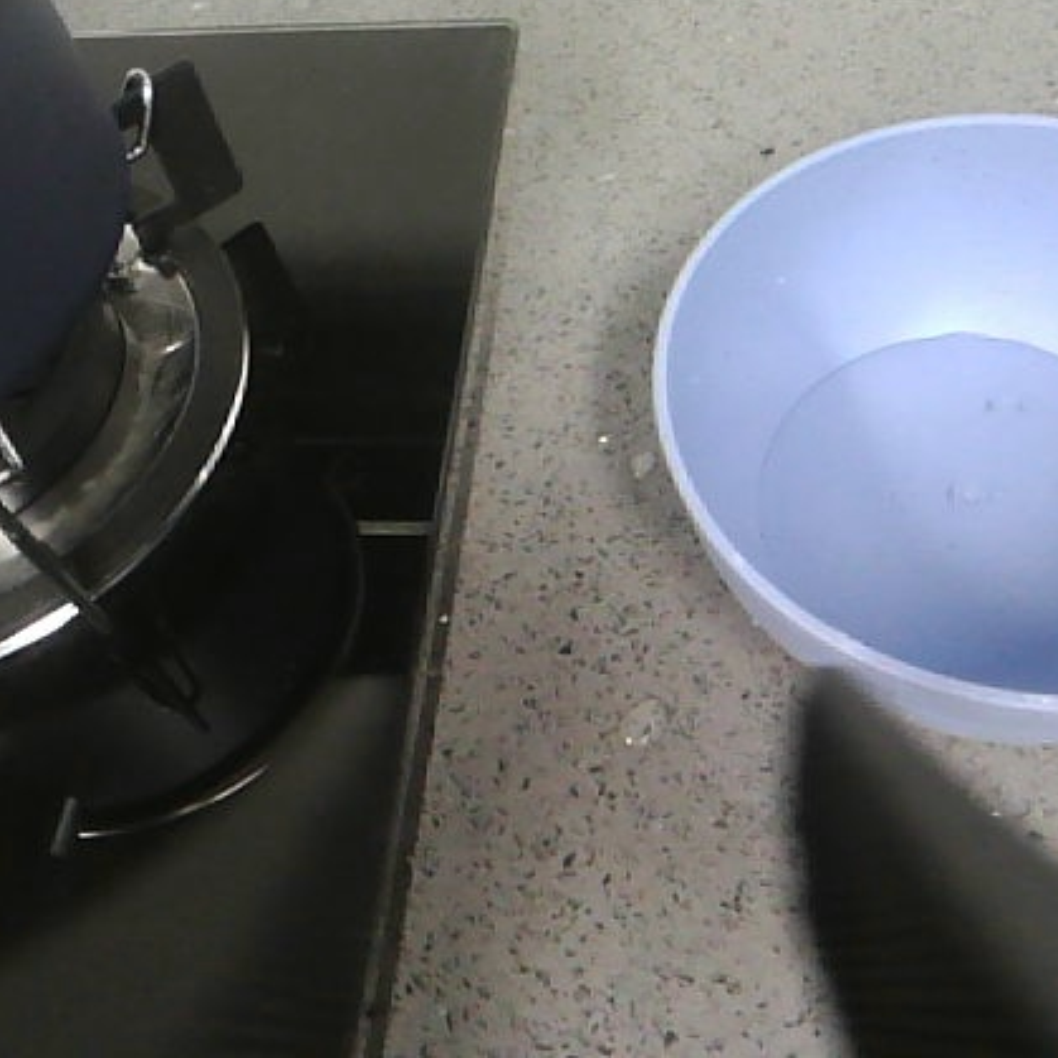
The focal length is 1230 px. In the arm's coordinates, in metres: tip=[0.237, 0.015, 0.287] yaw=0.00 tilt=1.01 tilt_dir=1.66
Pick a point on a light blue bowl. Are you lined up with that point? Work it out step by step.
Light blue bowl: at (1034, 407)
Where the gripper would land if lowered straight down: below the picture
Offset right in the picture ≈ 0.092 m
Offset up in the picture ≈ 0.148 m
Picture right, in the arm's axes = (cos(yaw), sin(yaw)) = (cos(0.00), sin(0.00)) = (1.000, 0.000)
Picture up, in the arm's axes = (-sin(yaw), cos(yaw)) = (0.000, 1.000)
Move = offset right · picture right + offset up · picture up = 0.092 · (1.000, 0.000) + 0.148 · (0.000, 1.000) = (0.092, 0.148) m
New position = tip + move = (0.237, 0.015) + (0.092, 0.148) = (0.329, 0.163) m
Distance to move = √(0.092² + 0.148²) = 0.174 m
Lined up (within 0.02 m)? 0.174 ≥ 0.02, so no
